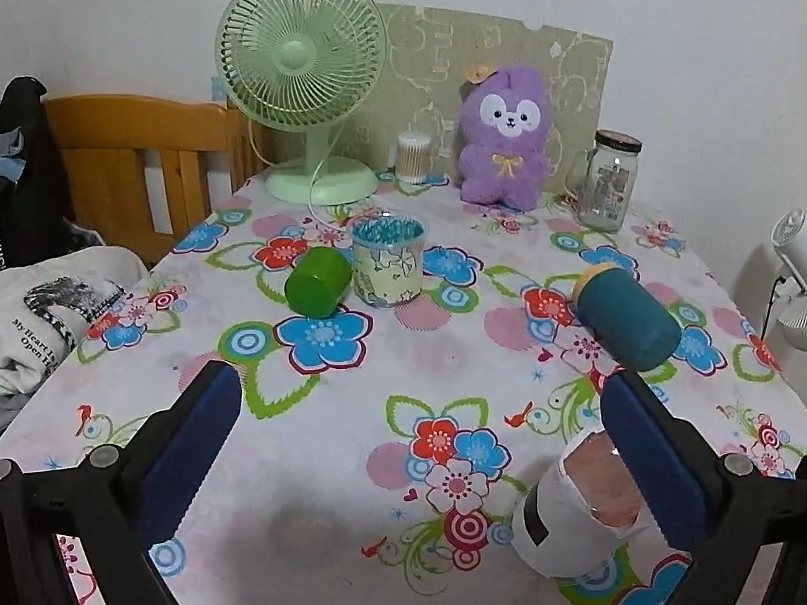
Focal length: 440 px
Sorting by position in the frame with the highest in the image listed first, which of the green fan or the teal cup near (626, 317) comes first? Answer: the green fan
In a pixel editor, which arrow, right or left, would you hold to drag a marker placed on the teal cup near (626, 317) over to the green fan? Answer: left
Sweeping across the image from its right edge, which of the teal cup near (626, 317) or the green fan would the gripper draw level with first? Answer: the teal cup
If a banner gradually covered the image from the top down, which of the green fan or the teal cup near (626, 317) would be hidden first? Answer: the green fan
